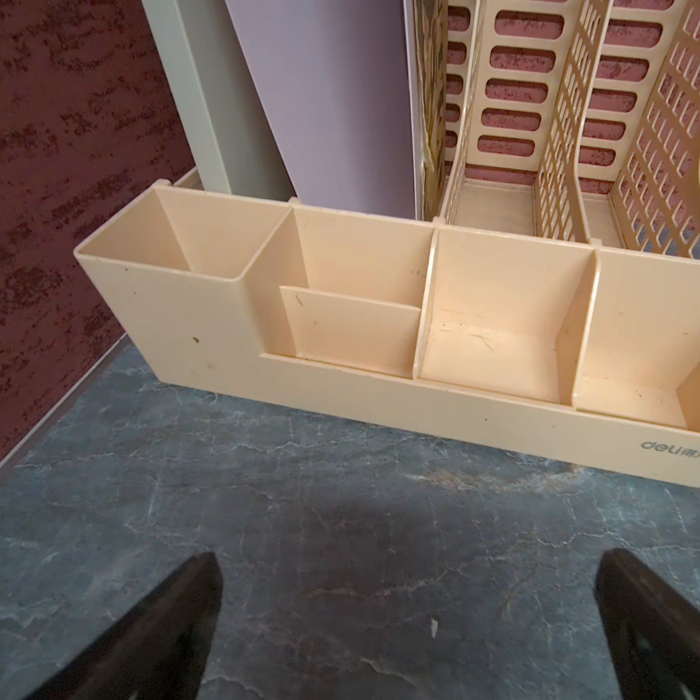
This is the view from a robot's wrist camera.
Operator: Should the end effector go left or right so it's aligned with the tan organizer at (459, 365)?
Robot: Right.
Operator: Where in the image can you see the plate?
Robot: Not in this picture.
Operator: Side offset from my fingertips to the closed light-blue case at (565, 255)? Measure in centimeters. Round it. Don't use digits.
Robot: Not visible.
